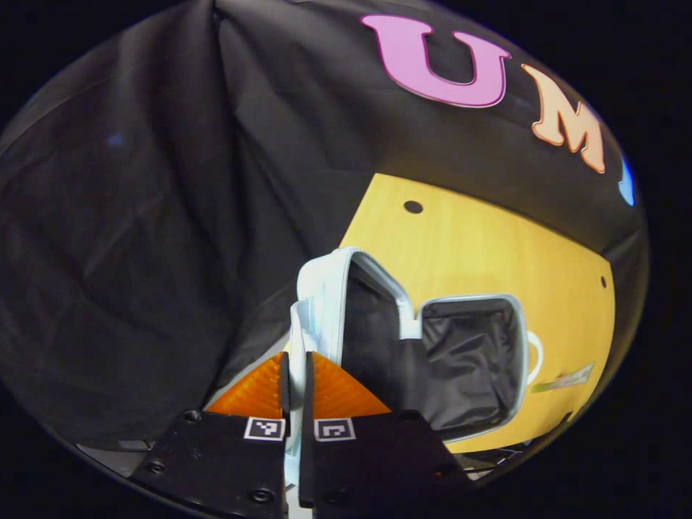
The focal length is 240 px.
Looking at the surface at column 215, row 364 and the surface at column 429, row 240, the camera sits closer to the surface at column 429, row 240.
The camera is separated from the surface at column 151, row 165 by 30.5cm.
Relative to the camera, the surface at column 299, row 259 sits at a depth of 102.6cm.
